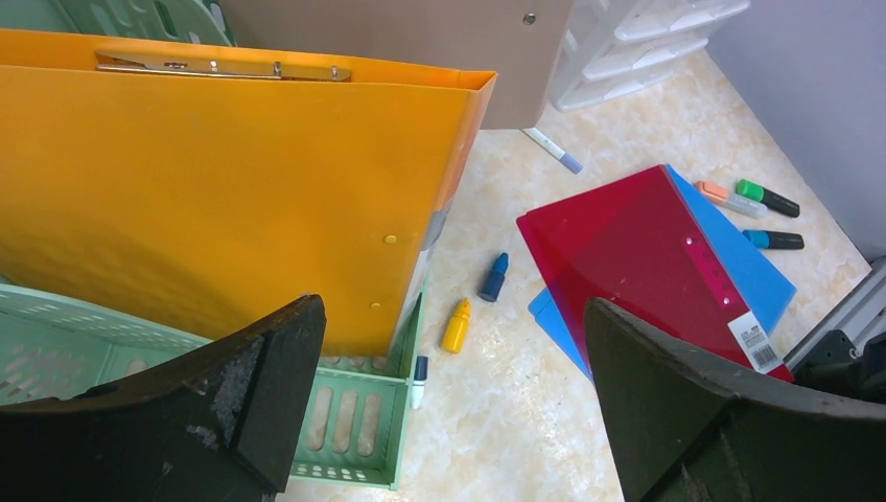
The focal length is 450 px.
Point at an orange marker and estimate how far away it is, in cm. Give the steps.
Pixel: (457, 329)
Opposite edges: (449, 350), (469, 300)
Apparent span = sqrt((469 - 449)^2 + (350 - 300)^2) = 54 px
Actual span: about 5.8 cm
Depth = focal length * actual span / apparent span = 450 * 5.8 / 54 = 48.3 cm
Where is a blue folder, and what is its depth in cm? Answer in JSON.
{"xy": [767, 290], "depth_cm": 61.2}
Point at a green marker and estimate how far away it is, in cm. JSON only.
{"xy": [748, 188], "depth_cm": 65.0}
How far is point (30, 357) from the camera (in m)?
0.28
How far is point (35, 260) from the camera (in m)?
0.25
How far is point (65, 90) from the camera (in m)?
0.17
